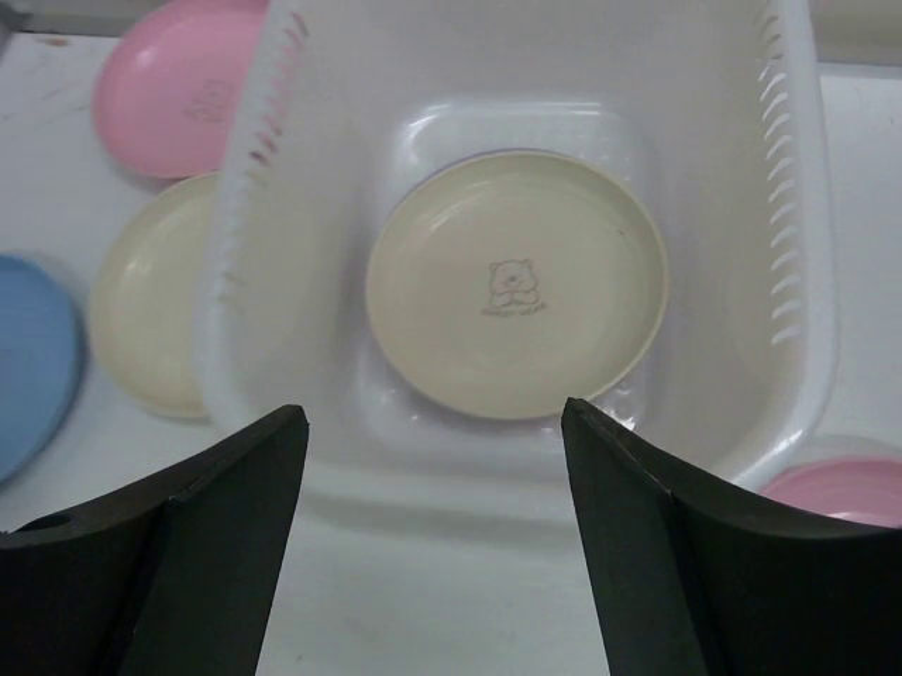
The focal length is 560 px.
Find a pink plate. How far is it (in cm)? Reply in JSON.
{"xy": [174, 76], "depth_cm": 50.7}
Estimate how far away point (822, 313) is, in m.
0.23
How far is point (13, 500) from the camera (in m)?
0.41
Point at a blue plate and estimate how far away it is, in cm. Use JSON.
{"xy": [38, 317], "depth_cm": 44.6}
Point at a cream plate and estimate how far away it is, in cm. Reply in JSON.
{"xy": [517, 273], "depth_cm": 39.1}
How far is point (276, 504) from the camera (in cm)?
12.3
